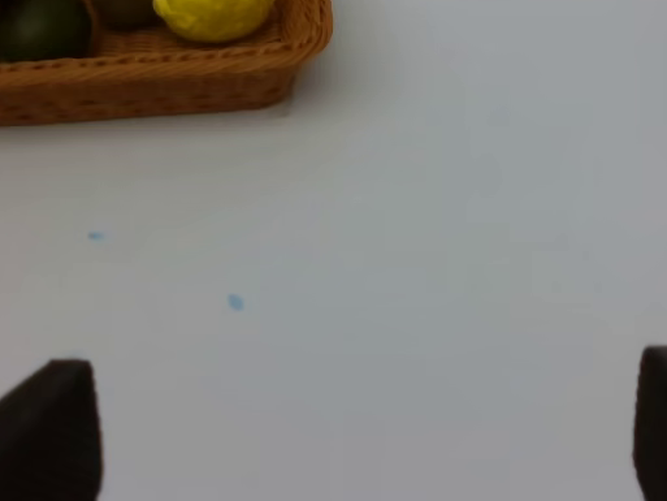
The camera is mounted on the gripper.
1. left or right of the gripper, the orange basket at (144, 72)?
Left.
2. How much further along its pointing direction must the tool tip go to reach the level of the orange basket?
Around 14.7 inches.
